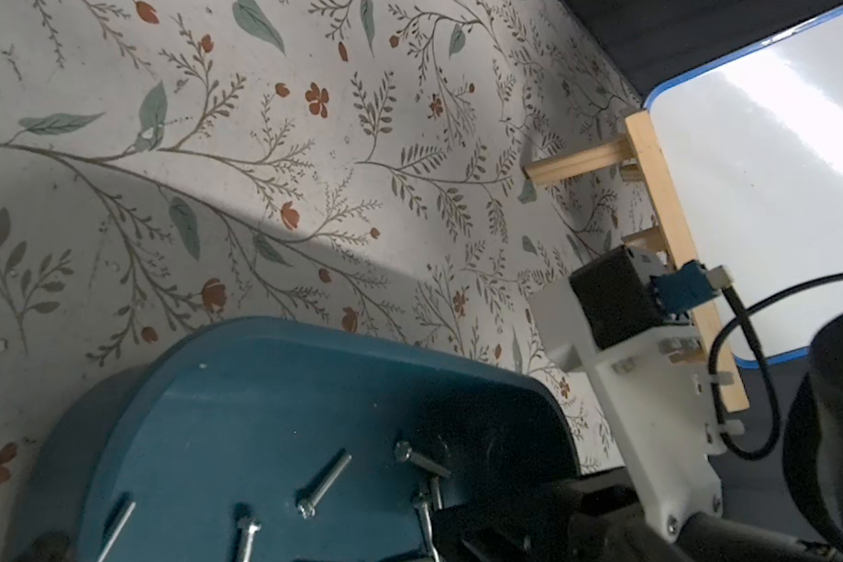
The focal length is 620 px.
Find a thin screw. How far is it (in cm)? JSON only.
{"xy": [316, 494], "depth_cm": 24.2}
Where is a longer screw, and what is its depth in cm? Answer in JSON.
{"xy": [243, 524], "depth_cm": 21.7}
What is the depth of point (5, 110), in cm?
18.8
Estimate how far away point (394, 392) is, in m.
0.27
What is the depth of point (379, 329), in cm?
29.5
